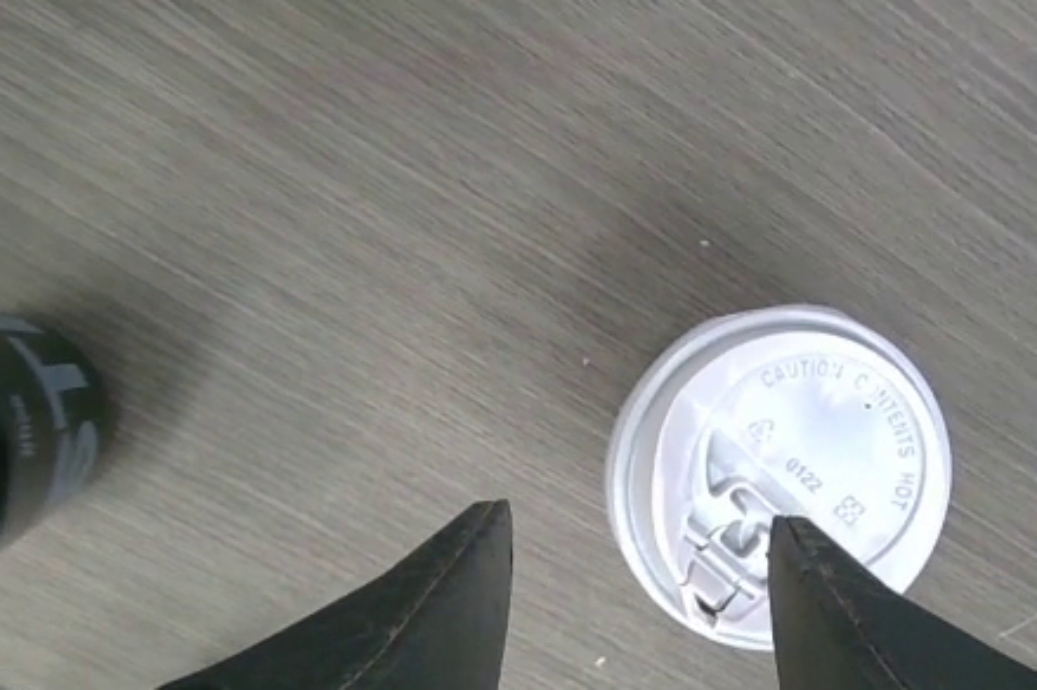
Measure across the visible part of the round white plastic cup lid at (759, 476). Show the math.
Real size ≈ 8.6 cm
Edges: (618, 538), (934, 400)
Size in pixels = √((934 − 618)² + (538 − 400)²) = 345 px
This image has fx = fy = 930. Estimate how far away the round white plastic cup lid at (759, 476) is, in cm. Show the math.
Distance = focal length × real size / size in pixels = 930 × 8.6 / 345 = 23.2 cm
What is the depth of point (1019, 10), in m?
0.326
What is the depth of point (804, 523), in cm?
13.6
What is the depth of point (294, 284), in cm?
30.3
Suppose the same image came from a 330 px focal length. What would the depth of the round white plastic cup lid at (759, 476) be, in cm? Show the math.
Distance = focal length × real size / size in pixels = 330 × 8.6 / 345 = 8.2 cm
